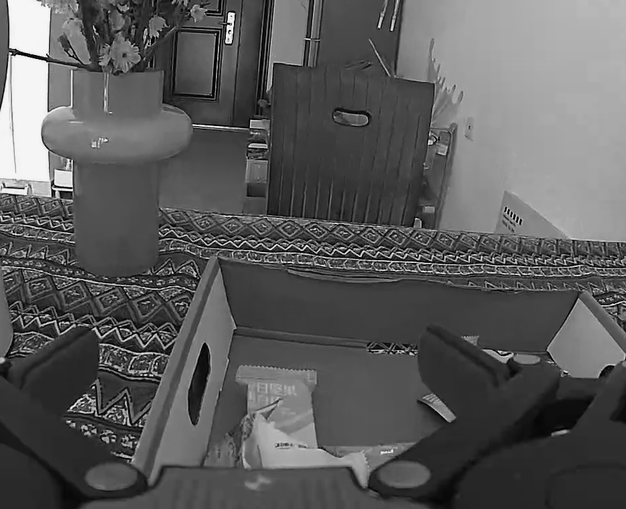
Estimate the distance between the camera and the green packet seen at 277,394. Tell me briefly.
0.32 m or so.
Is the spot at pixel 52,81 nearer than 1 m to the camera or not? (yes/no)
No.
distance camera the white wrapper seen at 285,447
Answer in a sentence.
That's 0.23 m.
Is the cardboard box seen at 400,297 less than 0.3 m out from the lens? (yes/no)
No.
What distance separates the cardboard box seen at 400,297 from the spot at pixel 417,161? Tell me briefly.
Just about 0.85 m.
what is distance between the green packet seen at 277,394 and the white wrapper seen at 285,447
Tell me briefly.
Close to 0.09 m.
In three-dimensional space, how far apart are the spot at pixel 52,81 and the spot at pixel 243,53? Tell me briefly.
2.36 m or so.
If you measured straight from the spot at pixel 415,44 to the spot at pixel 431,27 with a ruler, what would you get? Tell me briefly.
Approximately 0.27 m.
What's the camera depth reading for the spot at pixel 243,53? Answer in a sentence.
The spot at pixel 243,53 sits about 4.39 m away.
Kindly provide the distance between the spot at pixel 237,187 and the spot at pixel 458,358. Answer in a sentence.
That's roughly 3.11 m.
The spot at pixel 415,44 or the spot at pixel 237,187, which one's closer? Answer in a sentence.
The closer one is the spot at pixel 415,44.
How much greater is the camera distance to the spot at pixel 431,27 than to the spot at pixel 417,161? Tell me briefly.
1.12 m behind.
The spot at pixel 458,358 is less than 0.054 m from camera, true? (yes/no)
No.
